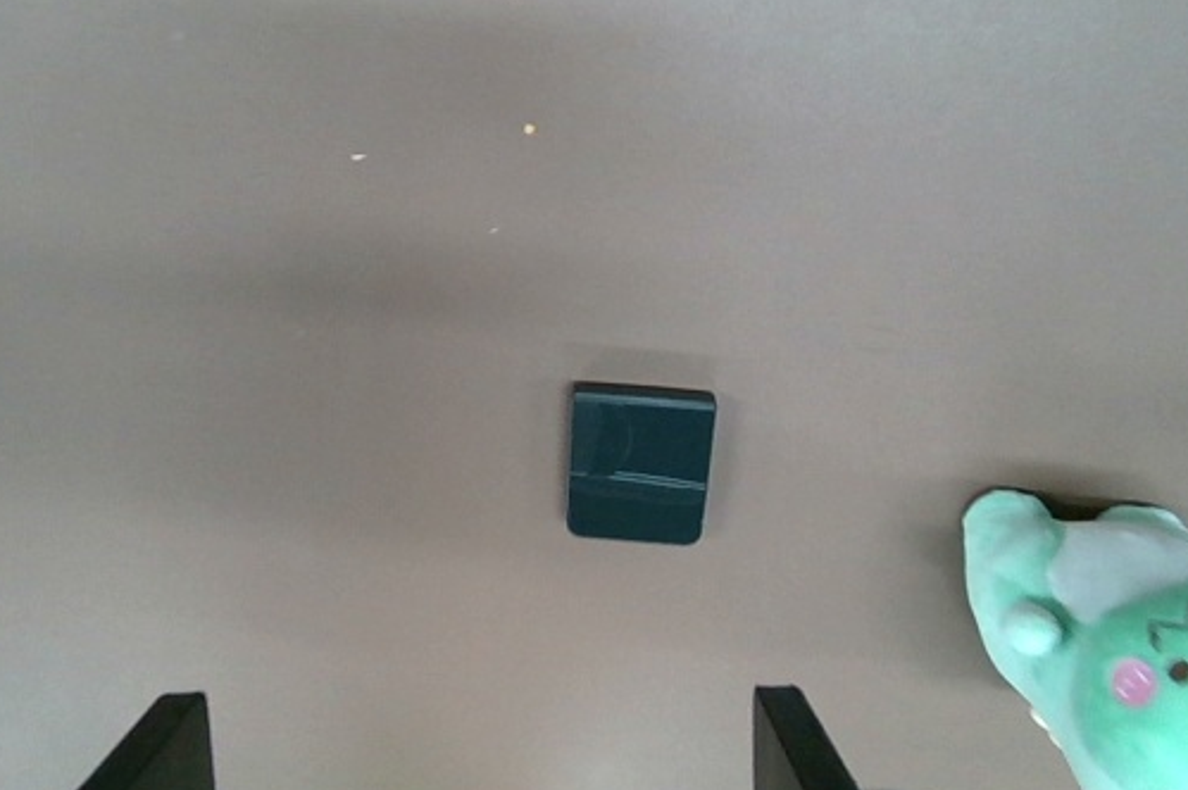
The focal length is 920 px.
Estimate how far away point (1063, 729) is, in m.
0.377
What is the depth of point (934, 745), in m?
0.530
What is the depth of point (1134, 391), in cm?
43.5
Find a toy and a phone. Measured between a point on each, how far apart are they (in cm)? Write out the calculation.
Toy: at (1158, 691), depth ≈ 32.5 cm
Phone: at (639, 462), depth ≈ 46.6 cm
Gap across the image ≈ 18.4 cm
Depth gap = 46.6 − 32.5 = 14.1 cm
Total distance = √(gap across the image² + depth gap²) = √(18.4² + 14.1²) = 23.2 cm
